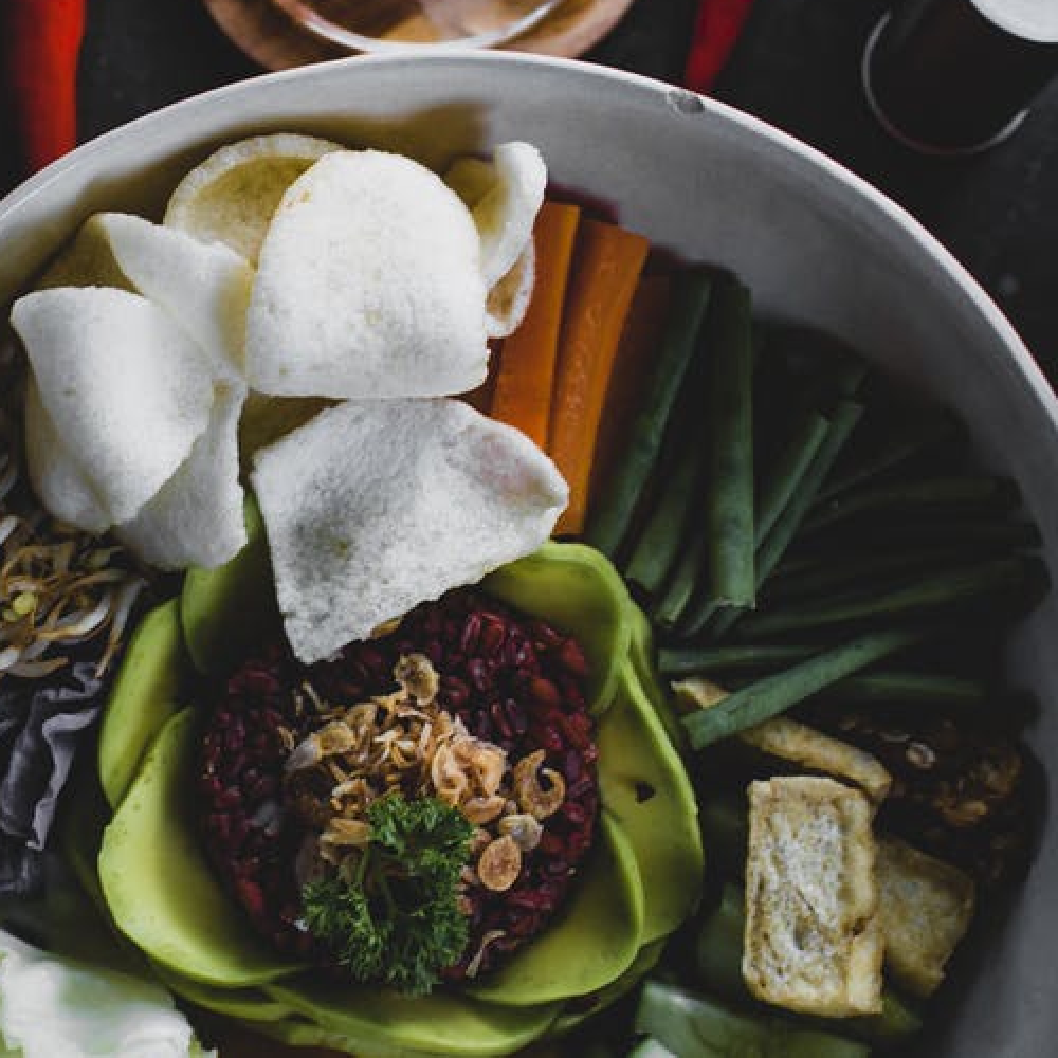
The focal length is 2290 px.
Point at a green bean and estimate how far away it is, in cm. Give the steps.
Position in the image: (733, 455)
Endpoints: (733, 282), (733, 606)
Size in pixels = 606 − 282 = 324 px
Real size ≈ 5.9 cm
Depth = focal length × real size ÷ size in pixels = 2290 × 5.9 ÷ 324 = 41.7 cm
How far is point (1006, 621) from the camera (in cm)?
42.3
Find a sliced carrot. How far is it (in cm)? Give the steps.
Position in the image: (589, 352)
Endpoints: (559, 530), (610, 225)
Size in pixels = √((610 − 559)² + (530 − 225)²) = 309 px
Real size ≈ 5.7 cm
Depth = focal length × real size ÷ size in pixels = 2290 × 5.7 ÷ 309 = 42.2 cm
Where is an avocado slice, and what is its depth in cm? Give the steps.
Position in the image: (650, 807)
Endpoints: (621, 669), (676, 927)
Size in pixels = √((676 − 621)² + (927 − 669)²) = 264 px
Real size ≈ 4.8 cm
Depth = focal length × real size ÷ size in pixels = 2290 × 4.8 ÷ 264 = 41.6 cm
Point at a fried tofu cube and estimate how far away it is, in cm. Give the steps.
Position in the image: (813, 898)
Endpoints: (803, 777), (822, 1016)
Size in pixels = √((822 − 803)² + (1016 − 777)²) = 240 px
Real size ≈ 4.2 cm
Depth = focal length × real size ÷ size in pixels = 2290 × 4.2 ÷ 240 = 40.1 cm
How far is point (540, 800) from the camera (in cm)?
40.6
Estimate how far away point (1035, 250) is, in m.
0.462
